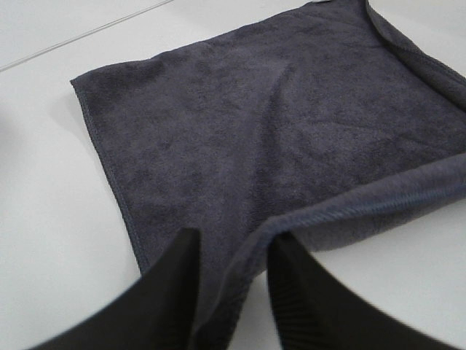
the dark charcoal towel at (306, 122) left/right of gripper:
Right
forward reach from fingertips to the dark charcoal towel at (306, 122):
176 mm
